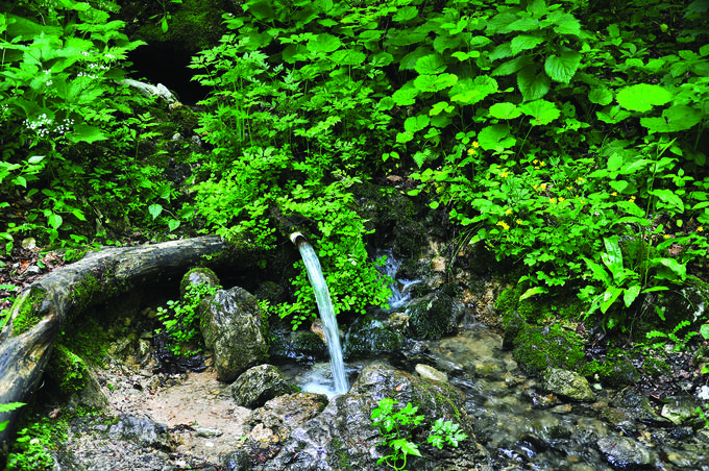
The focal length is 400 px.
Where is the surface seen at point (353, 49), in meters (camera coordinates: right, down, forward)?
(-0.01, -3.11, 6.75)

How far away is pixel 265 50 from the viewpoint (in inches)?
314

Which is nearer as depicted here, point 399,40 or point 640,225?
point 640,225

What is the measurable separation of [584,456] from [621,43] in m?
6.51

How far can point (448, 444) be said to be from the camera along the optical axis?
3.13 metres

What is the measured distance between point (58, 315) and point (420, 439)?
303 cm

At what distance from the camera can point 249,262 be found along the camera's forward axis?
5359 mm

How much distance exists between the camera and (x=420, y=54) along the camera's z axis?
6645 millimetres

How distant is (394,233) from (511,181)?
1.85 meters

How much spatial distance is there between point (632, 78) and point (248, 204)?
613 centimetres

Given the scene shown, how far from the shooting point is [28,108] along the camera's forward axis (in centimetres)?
427

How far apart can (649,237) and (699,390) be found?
1.63 m

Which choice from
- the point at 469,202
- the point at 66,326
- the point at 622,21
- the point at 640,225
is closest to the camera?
the point at 66,326

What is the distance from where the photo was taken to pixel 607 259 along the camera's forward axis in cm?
434

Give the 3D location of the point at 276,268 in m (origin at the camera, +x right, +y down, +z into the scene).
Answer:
(-1.08, 0.45, 5.59)

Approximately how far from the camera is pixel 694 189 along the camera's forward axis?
5.06 m

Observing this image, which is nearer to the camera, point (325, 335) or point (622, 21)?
point (325, 335)

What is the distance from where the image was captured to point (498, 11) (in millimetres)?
6762

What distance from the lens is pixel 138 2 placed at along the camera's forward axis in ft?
25.8

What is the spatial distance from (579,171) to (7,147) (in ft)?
22.8

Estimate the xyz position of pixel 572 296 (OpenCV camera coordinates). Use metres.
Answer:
(2.58, 0.72, 4.77)

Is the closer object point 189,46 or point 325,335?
point 325,335

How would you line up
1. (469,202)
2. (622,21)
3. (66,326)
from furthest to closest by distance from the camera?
(622,21) > (469,202) > (66,326)
